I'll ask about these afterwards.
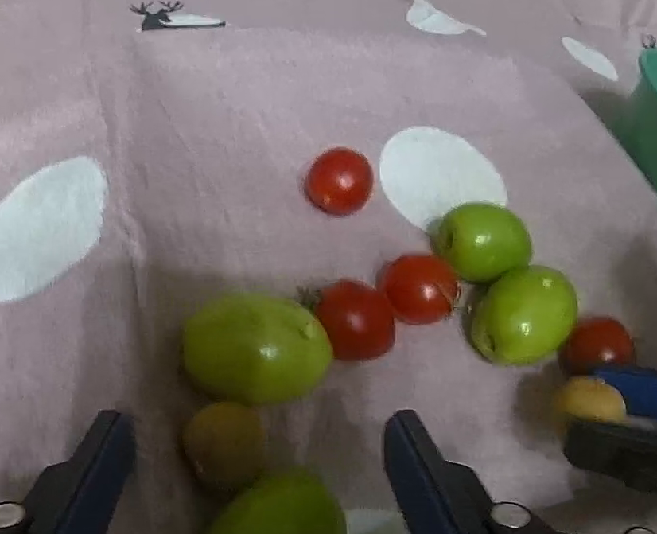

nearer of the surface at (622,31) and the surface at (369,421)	The surface at (369,421).
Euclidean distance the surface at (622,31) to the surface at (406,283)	554 mm.
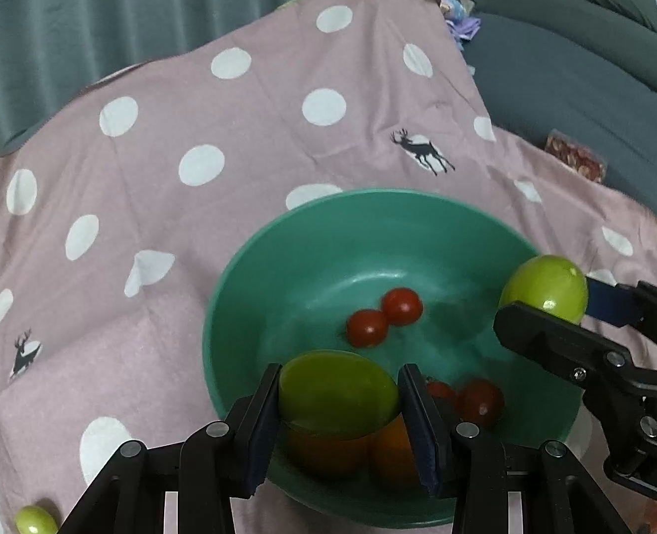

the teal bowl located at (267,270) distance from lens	197 mm.
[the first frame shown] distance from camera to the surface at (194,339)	139 mm.
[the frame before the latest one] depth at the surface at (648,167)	247 mm.
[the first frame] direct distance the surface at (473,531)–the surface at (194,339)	96 mm.
